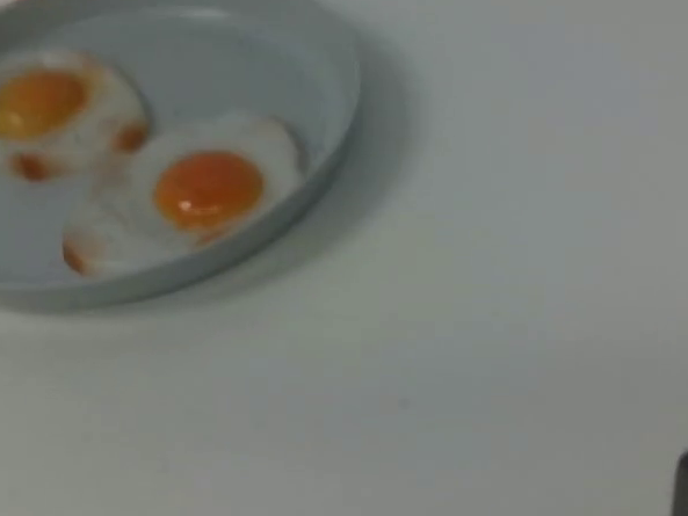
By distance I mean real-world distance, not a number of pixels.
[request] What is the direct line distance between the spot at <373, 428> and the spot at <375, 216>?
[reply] about 0.086 m
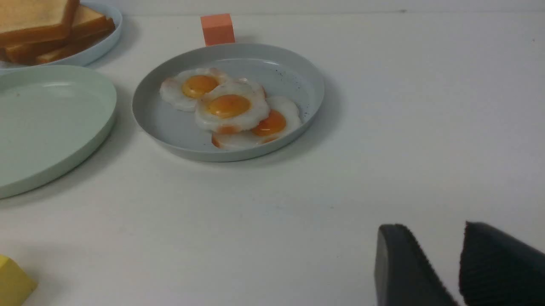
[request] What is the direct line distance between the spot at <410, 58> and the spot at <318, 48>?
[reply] about 0.108 m
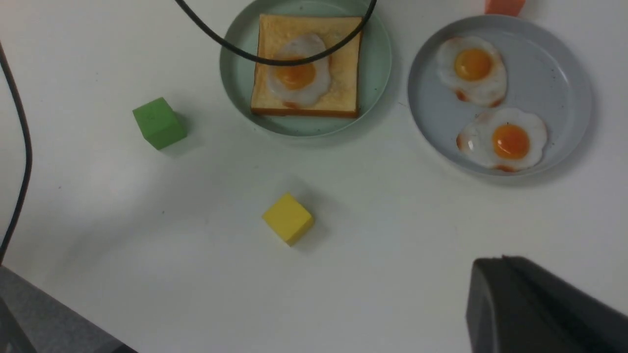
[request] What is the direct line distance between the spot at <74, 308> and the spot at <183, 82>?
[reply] about 0.259 m
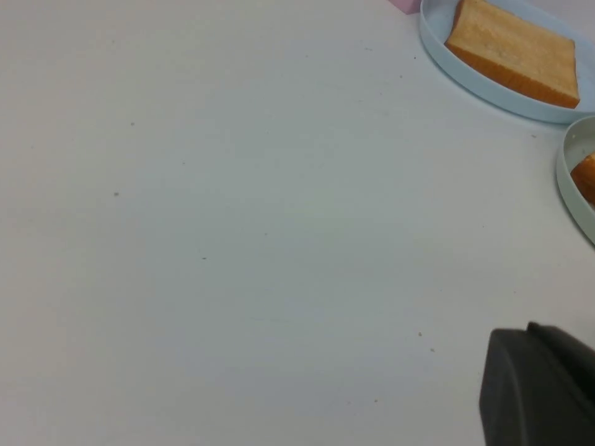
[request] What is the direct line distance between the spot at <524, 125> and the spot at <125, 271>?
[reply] about 0.321 m
